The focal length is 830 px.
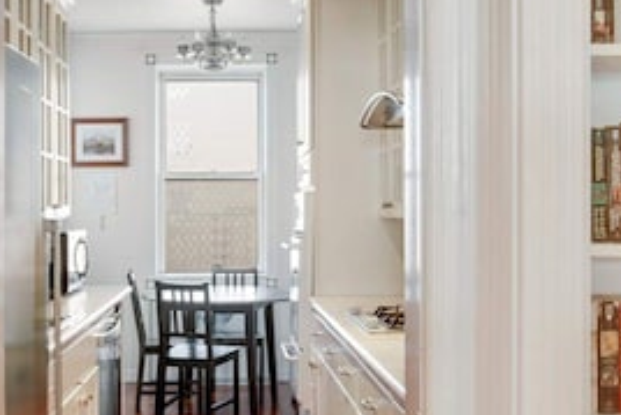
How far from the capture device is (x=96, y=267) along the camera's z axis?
666cm

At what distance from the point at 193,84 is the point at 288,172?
1.08m

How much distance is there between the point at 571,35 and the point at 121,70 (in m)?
5.72

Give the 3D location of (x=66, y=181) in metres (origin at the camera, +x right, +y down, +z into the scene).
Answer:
(-1.52, -0.16, 5.00)

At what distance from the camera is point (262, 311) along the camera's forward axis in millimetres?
6505

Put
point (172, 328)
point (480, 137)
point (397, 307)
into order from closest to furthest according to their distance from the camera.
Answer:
point (480, 137), point (397, 307), point (172, 328)

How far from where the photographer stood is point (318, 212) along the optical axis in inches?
168

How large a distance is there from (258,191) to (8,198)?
16.9ft

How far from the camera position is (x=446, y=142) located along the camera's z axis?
60.3 inches

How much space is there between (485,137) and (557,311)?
323 millimetres

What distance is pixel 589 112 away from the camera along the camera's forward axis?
139 centimetres

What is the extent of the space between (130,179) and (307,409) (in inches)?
110

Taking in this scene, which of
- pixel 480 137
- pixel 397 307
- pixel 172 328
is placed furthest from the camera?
pixel 172 328

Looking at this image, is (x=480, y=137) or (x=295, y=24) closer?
(x=480, y=137)

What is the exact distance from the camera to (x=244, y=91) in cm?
691

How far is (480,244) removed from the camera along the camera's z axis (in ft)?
4.92

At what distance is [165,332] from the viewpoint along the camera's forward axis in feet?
18.8

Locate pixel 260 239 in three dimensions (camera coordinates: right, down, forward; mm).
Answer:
(-429, 270, 6873)

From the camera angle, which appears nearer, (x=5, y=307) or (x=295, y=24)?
(x=5, y=307)

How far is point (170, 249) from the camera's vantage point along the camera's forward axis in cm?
684

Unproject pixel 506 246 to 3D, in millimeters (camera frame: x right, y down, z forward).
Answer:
(311, 64, 1389)

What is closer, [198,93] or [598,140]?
[598,140]

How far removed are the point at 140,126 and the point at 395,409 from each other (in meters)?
4.91
